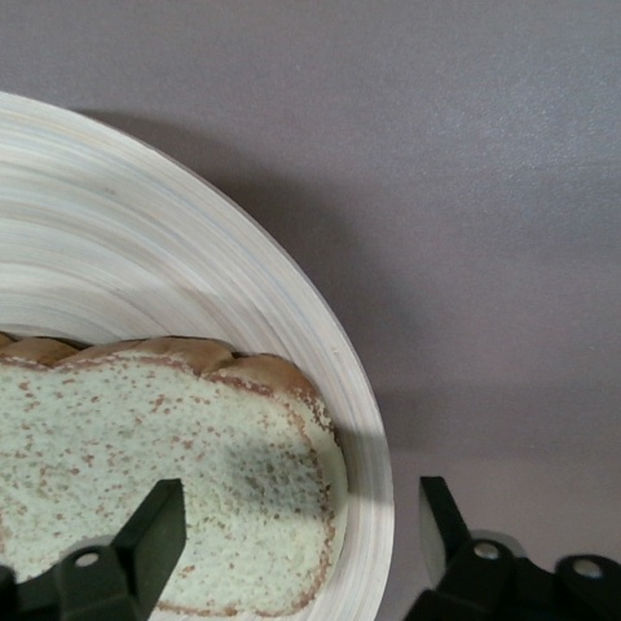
Right or left: which way to slide the gripper toward the bread at column 76, row 430? I'm going with left.
For the plate at column 62, row 229, what's the left/right correction for the gripper? I need it in cm. It's 8.0 cm to the left.
distance camera the bread at column 76, row 430
I need it in cm. 17.3 cm.
How much farther forward along the gripper's pointing direction is the plate at column 62, row 229 than the fingertips? I need it in cm. Approximately 1.3 cm.
